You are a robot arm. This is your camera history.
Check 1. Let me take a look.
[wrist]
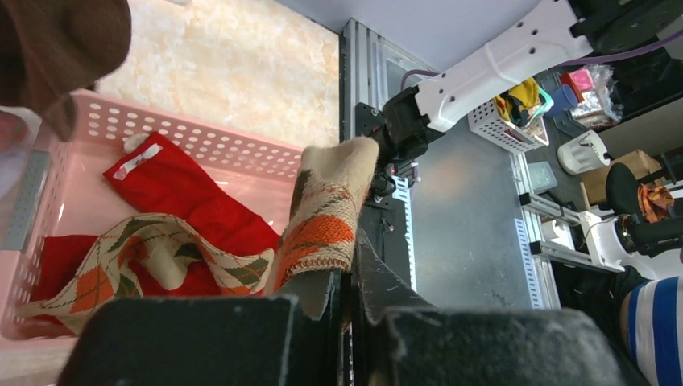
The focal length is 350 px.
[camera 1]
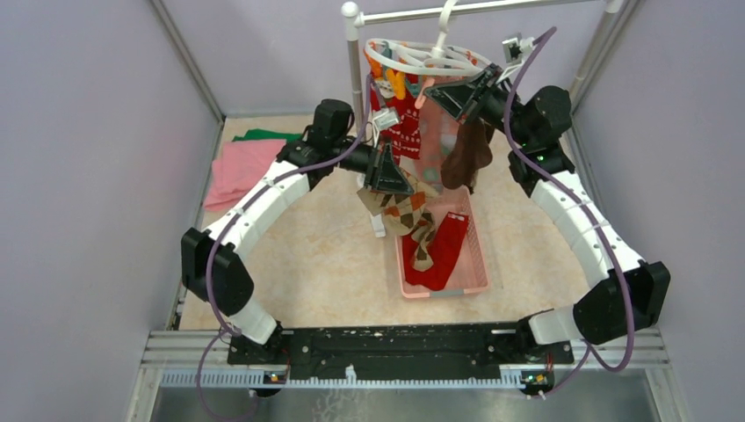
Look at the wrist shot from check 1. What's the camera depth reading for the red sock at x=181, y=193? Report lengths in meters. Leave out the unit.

0.385

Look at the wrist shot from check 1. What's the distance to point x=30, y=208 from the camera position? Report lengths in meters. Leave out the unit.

0.256

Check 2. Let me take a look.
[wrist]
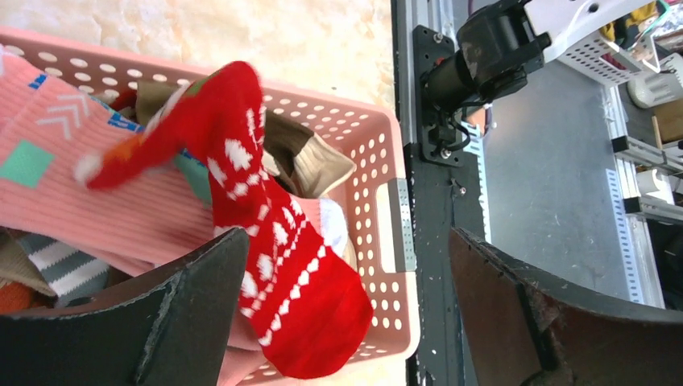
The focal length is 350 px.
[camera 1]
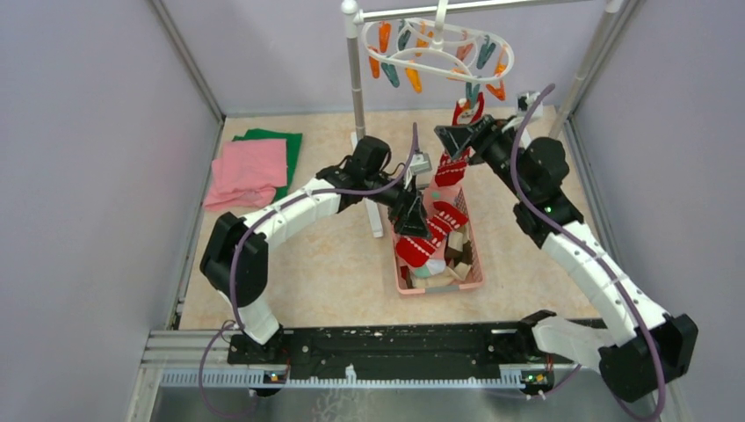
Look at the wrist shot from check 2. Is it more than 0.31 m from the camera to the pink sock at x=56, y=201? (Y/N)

N

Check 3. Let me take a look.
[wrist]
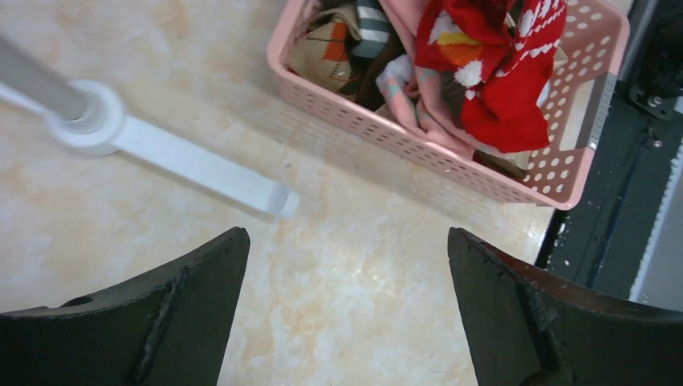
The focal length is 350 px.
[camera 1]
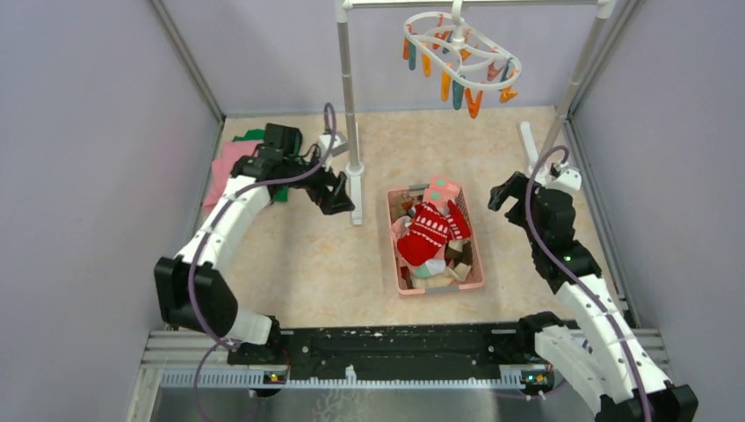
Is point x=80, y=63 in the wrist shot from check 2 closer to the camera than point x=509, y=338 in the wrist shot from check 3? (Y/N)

N

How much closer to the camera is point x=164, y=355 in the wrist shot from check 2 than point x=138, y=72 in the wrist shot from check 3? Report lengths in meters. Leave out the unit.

0.234

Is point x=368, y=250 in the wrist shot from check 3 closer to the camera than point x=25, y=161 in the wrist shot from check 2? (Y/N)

N

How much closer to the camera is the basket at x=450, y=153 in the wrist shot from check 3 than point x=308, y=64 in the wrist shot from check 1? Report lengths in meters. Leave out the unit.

0.320

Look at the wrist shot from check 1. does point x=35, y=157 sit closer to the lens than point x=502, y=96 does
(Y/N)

Y

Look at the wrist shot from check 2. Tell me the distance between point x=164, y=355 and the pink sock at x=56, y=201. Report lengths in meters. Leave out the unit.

0.136

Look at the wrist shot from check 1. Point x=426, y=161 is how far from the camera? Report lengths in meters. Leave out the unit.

0.696

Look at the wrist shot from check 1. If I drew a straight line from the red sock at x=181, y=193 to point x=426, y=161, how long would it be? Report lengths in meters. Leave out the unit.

0.467

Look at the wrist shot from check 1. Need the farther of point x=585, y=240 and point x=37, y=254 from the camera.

point x=585, y=240

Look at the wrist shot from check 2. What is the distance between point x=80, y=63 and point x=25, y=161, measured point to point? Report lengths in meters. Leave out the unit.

0.086

